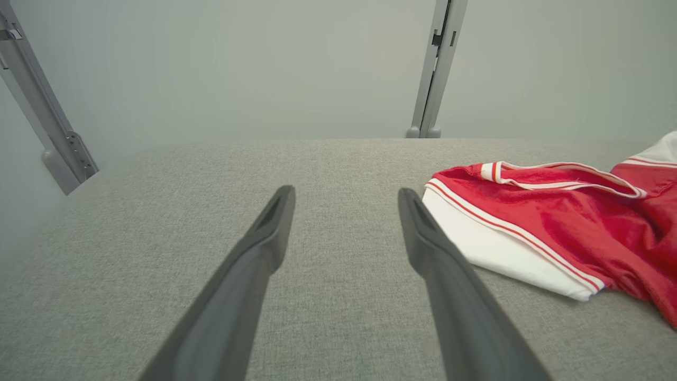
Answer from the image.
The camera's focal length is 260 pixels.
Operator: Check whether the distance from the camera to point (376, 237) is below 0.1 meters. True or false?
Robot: False
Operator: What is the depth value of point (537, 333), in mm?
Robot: 172 millimeters or so.
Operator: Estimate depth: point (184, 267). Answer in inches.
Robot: 8.1 inches, roughly.
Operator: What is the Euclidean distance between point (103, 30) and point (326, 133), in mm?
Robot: Straight line: 584 millimeters.
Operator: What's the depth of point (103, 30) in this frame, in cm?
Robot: About 56.6 centimeters from the camera.
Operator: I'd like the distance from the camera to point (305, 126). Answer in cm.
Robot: Looks like 75.2 centimeters.
